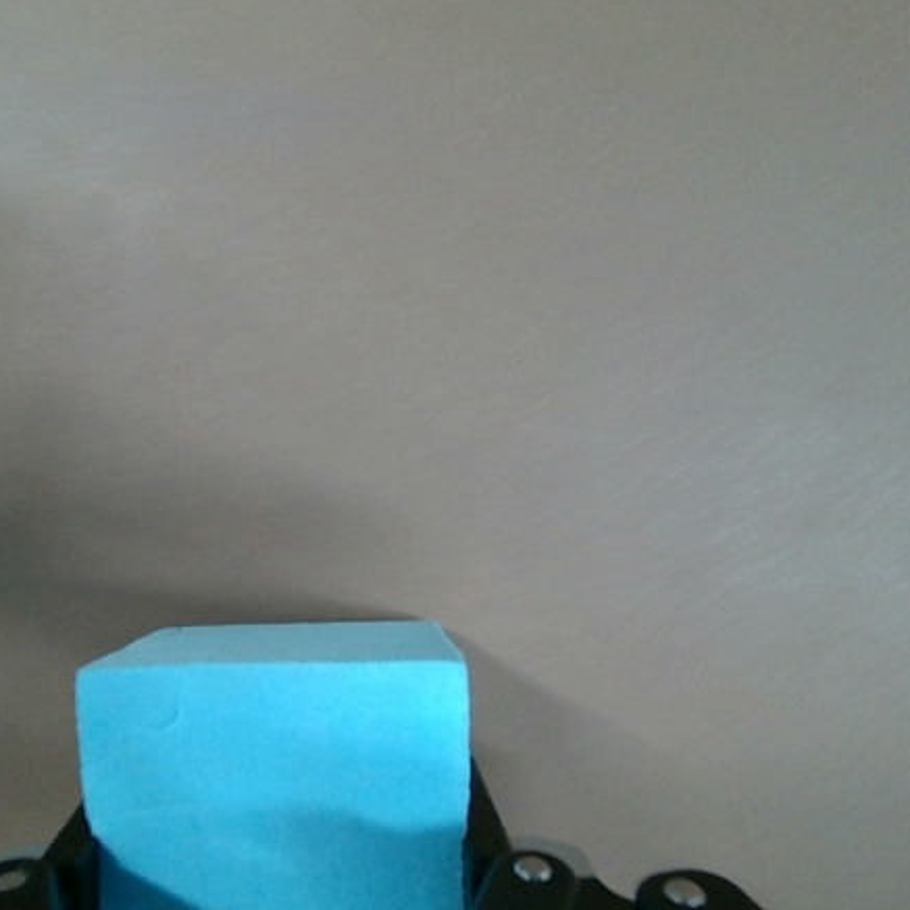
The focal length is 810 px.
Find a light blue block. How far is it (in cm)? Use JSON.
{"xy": [280, 769], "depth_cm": 11.7}
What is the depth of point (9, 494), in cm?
19.9
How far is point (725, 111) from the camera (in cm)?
18.4
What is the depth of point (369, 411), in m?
0.190
